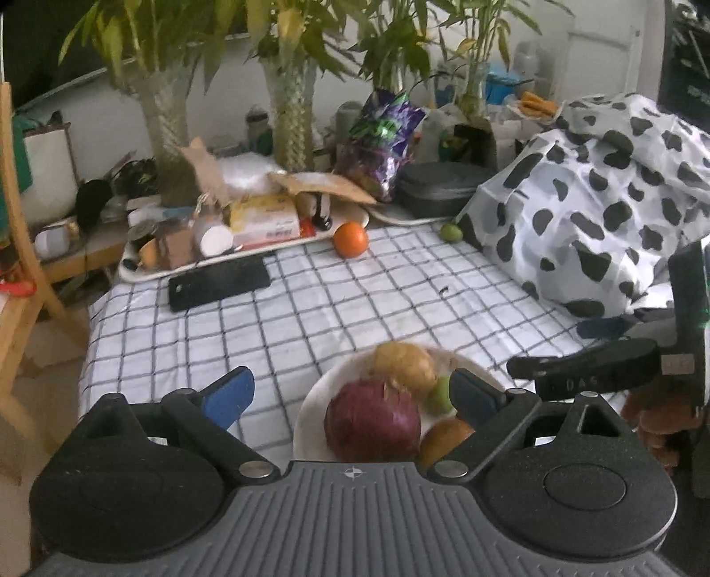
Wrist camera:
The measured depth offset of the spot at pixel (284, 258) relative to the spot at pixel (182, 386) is 17.6 cm.
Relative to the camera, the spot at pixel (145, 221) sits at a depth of 47.5 cm.
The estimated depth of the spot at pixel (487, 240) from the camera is 50.4 cm.
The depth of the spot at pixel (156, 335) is 35.7 cm.
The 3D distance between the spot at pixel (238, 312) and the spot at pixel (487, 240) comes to 39.4 cm.
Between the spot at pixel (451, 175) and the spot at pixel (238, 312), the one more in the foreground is the spot at pixel (238, 312).
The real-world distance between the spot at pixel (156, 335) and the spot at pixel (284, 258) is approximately 21.7 cm.
